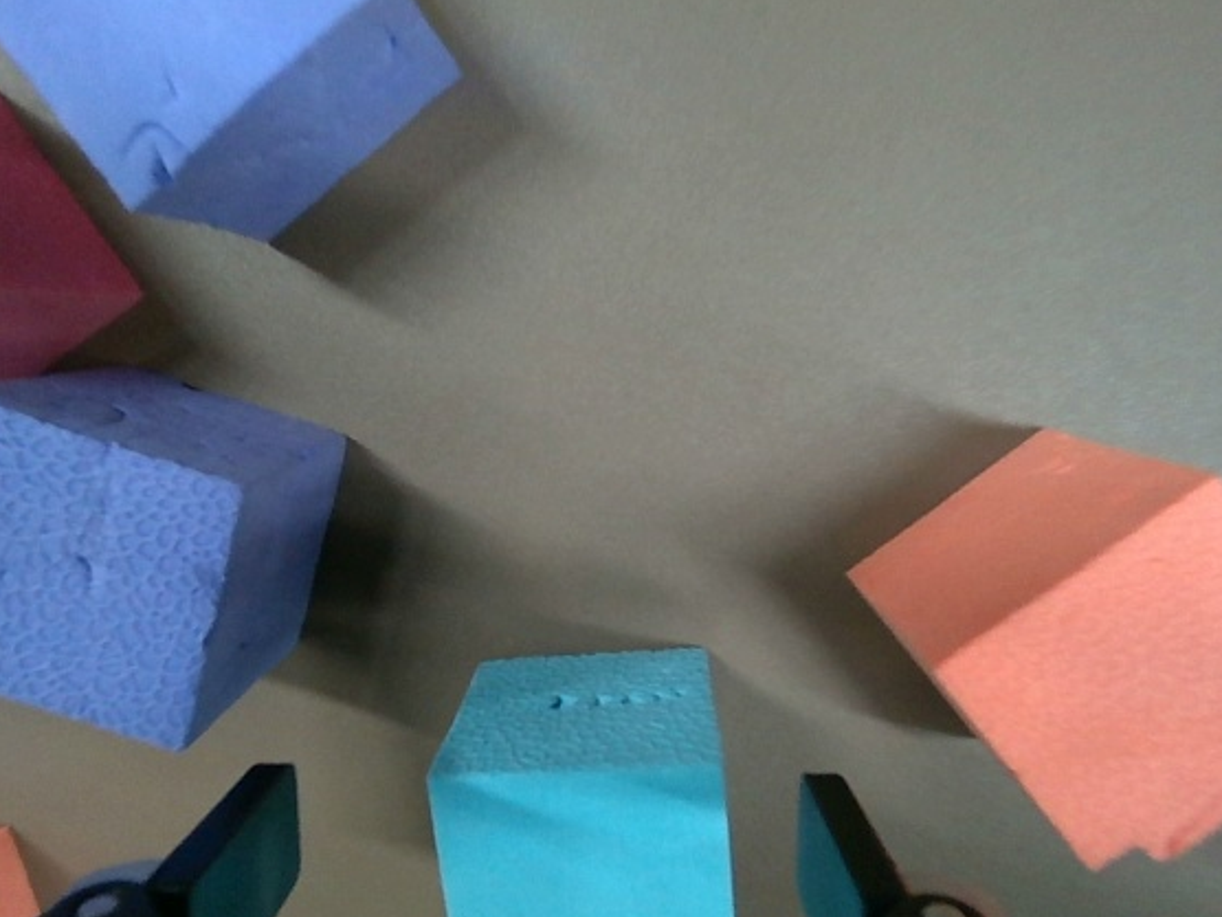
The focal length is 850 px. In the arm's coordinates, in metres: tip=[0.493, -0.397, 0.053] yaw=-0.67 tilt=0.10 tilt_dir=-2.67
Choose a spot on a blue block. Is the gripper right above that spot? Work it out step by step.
Blue block: pixel (585, 836)
Spot straight below the gripper: (549, 815)
Error right in the image ≈ 0.008 m
Error up in the image ≈ 0.000 m
Image right, in the arm's axes = (cos(yaw), sin(yaw)) = (cos(-0.67), sin(-0.67)) = (0.784, -0.621)
Image up, in the arm's axes = (-sin(yaw), cos(yaw)) = (0.621, 0.784)
Move = error right × image right + error up × image up = 0.008 × (0.784, -0.621) + 0.000 × (0.621, 0.784) = (0.006, -0.005) m
Goal = tip + move = (0.493, -0.397) + (0.006, -0.005) = (0.499, -0.402) m
Length of the move = √(0.006² + (-0.005)²) = 0.008 m
Lined up (within 0.02 m)? 0.008 < 0.02, so yes
